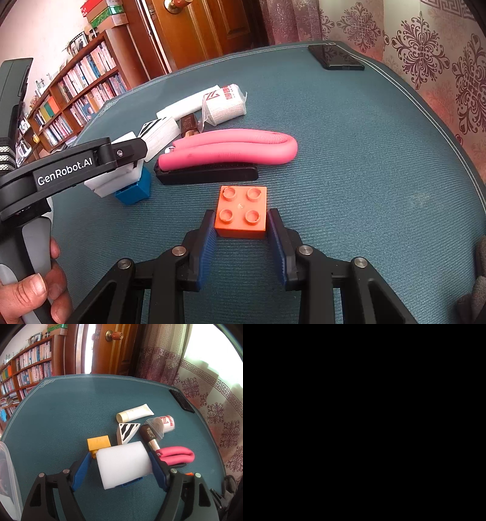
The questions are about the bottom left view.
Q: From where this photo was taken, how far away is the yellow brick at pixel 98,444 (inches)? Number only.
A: 5.0
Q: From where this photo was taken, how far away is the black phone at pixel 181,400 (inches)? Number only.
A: 13.1
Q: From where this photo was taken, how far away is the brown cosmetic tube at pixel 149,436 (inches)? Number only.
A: 6.6
